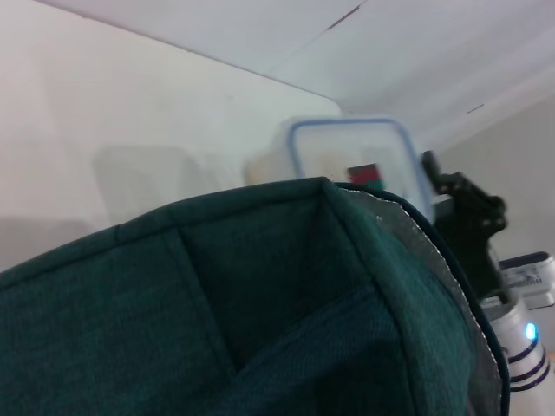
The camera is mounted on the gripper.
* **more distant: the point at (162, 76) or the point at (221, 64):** The point at (221, 64)
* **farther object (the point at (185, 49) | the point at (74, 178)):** The point at (185, 49)
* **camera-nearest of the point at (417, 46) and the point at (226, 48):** The point at (226, 48)
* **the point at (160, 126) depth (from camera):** 454 mm
